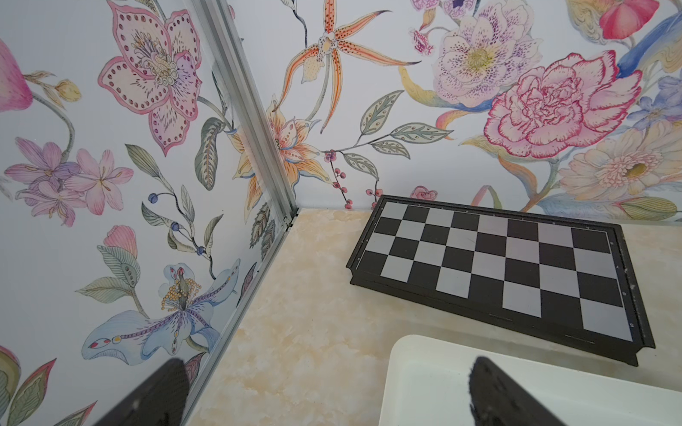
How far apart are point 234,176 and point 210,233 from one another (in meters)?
0.101

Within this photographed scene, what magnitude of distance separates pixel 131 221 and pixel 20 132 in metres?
0.120

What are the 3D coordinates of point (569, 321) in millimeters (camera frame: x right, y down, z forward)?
(233, 104, 305)

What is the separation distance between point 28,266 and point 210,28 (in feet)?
1.113

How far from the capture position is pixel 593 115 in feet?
1.238

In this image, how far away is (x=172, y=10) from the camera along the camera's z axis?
35.6cm

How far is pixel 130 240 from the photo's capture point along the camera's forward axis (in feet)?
1.061

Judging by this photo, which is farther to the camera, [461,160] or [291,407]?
[461,160]

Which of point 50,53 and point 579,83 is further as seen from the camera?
point 579,83

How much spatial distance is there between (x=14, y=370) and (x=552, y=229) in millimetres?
584

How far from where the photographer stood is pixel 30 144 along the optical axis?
237 millimetres

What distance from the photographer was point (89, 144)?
0.914ft

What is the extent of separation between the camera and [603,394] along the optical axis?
274mm

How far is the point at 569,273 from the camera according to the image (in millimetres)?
342

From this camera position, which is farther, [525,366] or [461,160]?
[461,160]

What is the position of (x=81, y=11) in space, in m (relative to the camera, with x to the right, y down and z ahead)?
(-0.249, -0.181, 0.266)

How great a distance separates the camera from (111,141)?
298 mm
